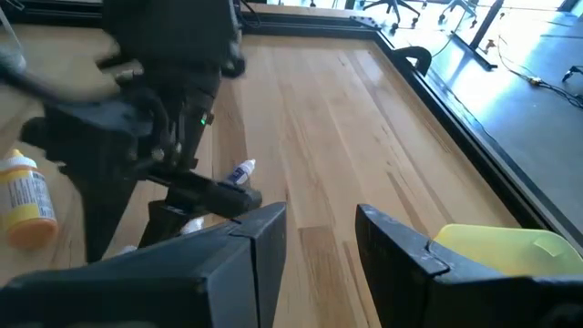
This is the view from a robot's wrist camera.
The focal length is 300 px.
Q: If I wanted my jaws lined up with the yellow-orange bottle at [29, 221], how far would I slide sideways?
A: 24 centimetres left.
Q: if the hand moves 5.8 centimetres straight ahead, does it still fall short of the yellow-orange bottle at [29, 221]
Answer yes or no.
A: Yes.
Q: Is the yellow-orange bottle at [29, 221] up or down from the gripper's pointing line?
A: Down.
